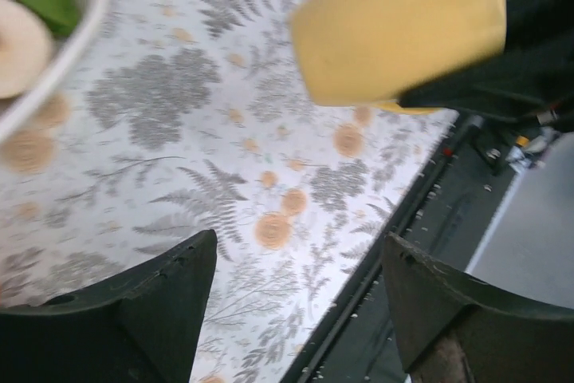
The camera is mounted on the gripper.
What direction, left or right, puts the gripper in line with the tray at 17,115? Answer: left
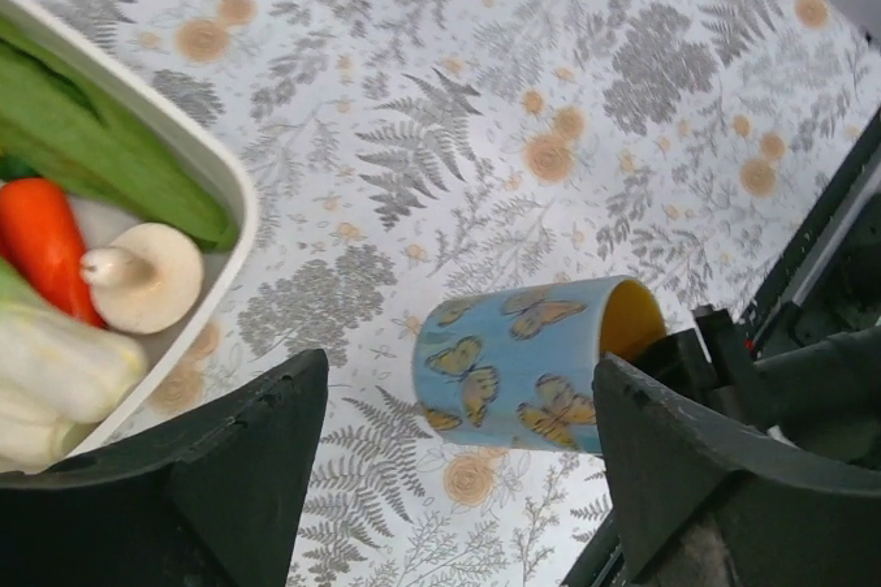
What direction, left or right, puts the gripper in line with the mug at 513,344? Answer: right
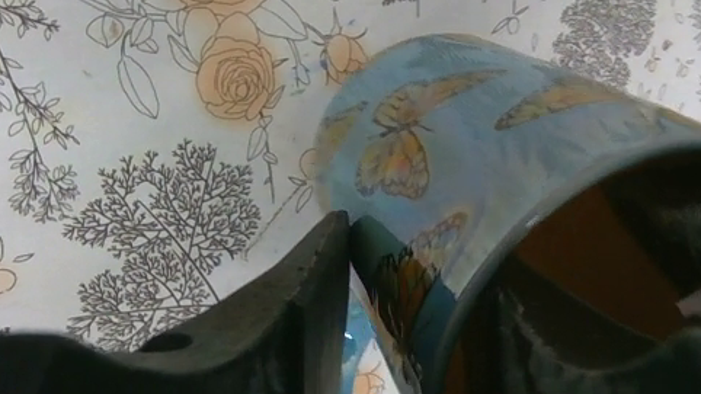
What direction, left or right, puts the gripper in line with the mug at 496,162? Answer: right
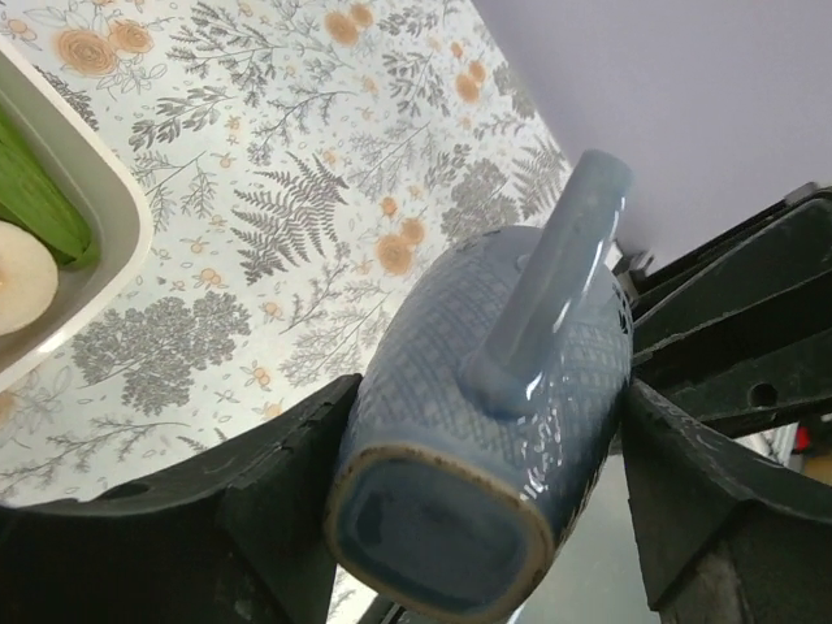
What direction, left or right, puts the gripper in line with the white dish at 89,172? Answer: left
